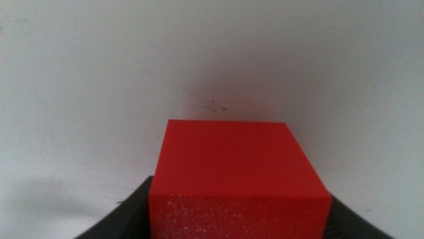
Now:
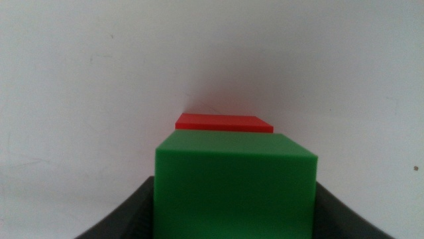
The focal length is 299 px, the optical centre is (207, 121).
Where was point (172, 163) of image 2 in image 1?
moved
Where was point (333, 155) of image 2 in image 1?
[373, 149]
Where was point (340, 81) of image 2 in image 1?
[396, 30]
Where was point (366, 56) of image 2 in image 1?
out of view
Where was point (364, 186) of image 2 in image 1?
[418, 190]
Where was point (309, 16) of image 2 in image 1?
out of view
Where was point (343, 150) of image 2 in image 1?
[390, 141]
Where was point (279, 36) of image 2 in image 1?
out of view
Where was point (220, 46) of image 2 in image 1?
out of view
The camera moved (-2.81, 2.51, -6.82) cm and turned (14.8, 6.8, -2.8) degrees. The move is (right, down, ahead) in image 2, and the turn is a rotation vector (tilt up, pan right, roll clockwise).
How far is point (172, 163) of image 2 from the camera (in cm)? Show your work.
Match in image 1: it moved, so can't triangulate
Estimated depth: about 8.9 cm
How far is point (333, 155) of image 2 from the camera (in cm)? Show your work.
Match in image 1: (373, 149)
Lens distortion: small
Corrected for the turn = (373, 149) rotated by (-14.8, -6.8, 2.8) degrees = (334, 234)
Disparity in y = 234 - 155 = 79 px
Pixels from centre = 234 - 121 = 113 px
Depth = (focal length * move down - pixels from centre * move ahead) / disparity = (299 * 2.51 - 113 * (-6.82)) / 79 = (750.49 - (-770.66)) / 79 = 1521.15 / 79 = 19.3 cm
